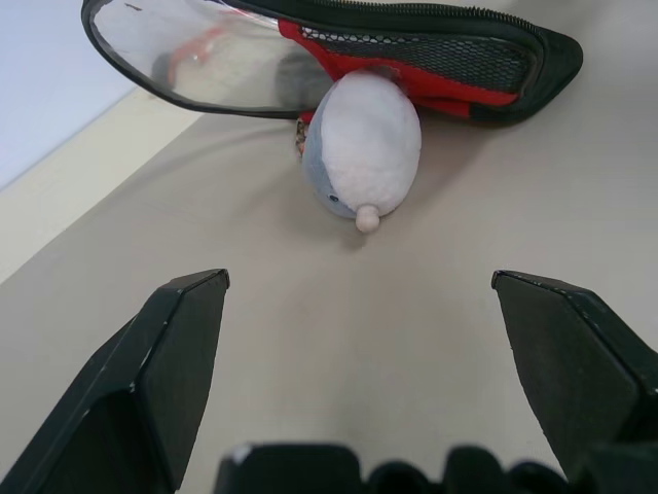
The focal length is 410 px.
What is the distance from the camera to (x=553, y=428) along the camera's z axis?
77 mm

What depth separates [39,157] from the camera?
0.497 m

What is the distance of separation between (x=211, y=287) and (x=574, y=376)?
7.3 cm

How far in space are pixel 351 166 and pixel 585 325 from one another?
158mm

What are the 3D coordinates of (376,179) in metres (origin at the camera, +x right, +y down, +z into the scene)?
(0.025, -0.037, 0.219)

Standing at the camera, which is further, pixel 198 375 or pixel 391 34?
pixel 391 34

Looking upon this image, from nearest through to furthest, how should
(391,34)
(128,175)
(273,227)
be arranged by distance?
(391,34) < (273,227) < (128,175)

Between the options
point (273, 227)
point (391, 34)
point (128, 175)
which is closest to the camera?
point (391, 34)

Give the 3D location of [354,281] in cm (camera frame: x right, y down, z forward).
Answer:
(1.4, 1.9, 22.8)

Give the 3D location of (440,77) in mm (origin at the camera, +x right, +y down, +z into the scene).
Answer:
(58, -89, 213)

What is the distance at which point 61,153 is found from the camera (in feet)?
1.605

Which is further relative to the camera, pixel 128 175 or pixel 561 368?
pixel 128 175

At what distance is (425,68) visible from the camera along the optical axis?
208 mm

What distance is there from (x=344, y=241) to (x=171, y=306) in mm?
182

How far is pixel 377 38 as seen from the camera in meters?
0.189

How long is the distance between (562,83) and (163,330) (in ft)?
0.927

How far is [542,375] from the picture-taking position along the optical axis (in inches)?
3.21

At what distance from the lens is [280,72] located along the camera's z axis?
279 mm

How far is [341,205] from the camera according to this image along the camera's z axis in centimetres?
22.8

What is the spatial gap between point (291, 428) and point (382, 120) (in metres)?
0.157

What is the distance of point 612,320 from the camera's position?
0.224ft

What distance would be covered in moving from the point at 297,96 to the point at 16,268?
0.297 metres

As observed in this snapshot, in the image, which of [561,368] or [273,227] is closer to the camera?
[561,368]
